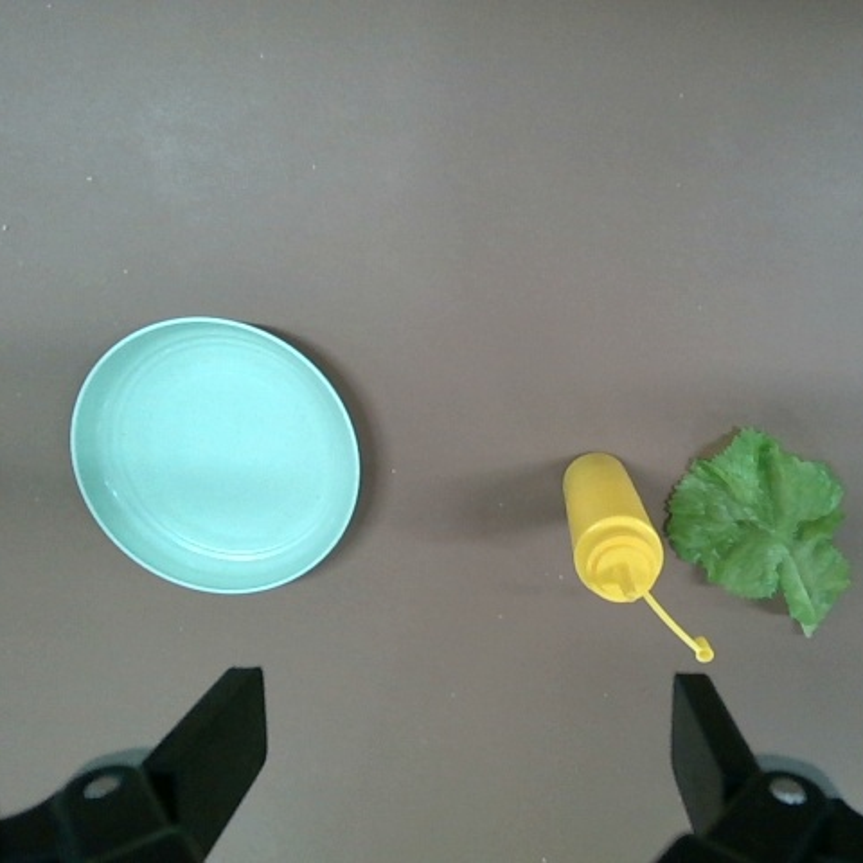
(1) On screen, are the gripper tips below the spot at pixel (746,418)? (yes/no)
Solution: yes
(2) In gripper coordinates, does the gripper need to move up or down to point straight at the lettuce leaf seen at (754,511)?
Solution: down
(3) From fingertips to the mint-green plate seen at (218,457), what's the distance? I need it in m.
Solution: 0.39 m
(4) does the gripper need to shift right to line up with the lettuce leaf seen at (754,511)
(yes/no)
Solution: yes
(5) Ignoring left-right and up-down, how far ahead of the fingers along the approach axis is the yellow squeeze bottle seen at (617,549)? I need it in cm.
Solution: 19 cm
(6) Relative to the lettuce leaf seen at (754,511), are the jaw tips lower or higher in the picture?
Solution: lower
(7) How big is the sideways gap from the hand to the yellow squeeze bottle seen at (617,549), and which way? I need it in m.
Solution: 0.06 m right
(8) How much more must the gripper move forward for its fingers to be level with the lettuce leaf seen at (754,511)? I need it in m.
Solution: 0.33 m
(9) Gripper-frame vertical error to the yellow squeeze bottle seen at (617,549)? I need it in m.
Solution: 0.02 m down
